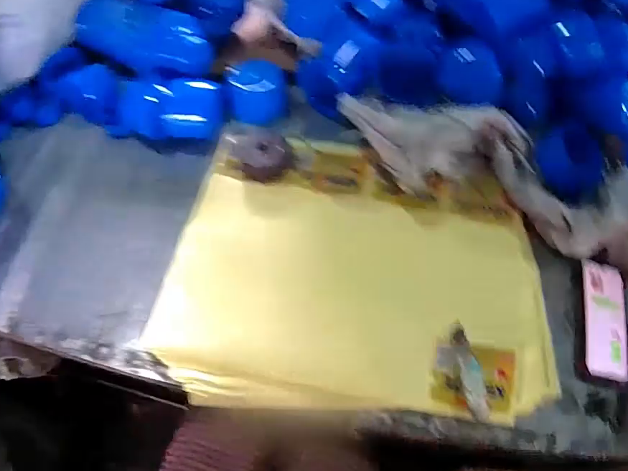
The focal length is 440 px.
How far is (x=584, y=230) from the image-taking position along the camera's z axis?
1.603 ft

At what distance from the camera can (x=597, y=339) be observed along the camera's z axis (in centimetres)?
46.8

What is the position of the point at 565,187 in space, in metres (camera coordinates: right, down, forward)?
(0.365, -0.078, 0.564)

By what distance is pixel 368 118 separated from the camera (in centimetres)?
52.8

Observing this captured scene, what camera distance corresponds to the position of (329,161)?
621 mm

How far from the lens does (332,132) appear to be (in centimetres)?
64.2

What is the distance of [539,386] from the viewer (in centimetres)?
44.5

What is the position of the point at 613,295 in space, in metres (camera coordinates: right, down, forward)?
(0.417, 0.067, 0.504)

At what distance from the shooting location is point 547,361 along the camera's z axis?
0.462 metres

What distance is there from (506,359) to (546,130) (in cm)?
33.3

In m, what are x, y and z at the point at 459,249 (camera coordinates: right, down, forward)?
(0.188, 0.015, 0.549)

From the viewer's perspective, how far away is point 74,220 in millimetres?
550

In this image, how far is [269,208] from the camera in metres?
0.568
